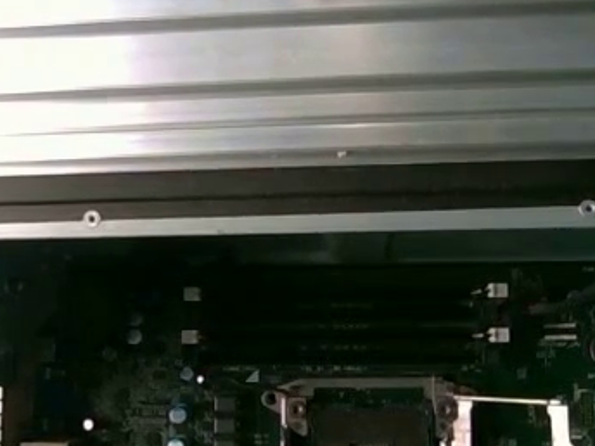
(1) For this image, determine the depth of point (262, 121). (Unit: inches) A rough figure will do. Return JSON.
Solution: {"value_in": 15}
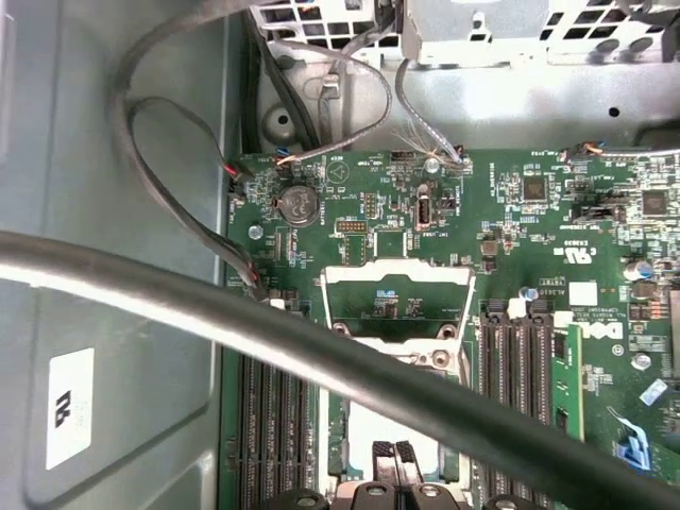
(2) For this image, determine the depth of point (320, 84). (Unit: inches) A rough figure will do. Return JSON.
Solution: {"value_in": 10}
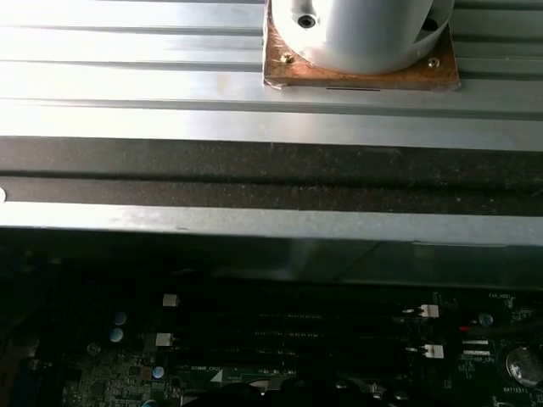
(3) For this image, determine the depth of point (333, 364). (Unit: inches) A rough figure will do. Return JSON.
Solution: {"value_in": 7}
